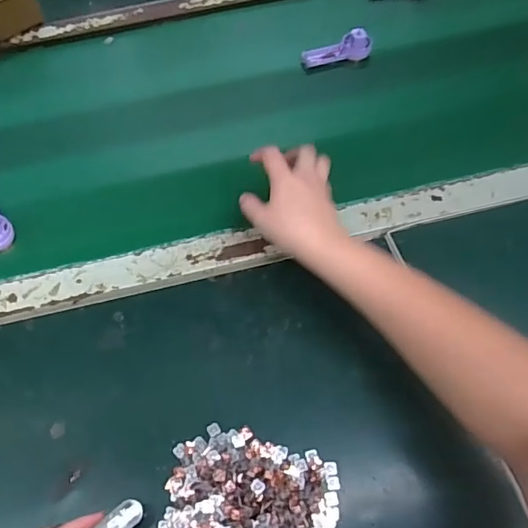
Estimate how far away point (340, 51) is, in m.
0.651
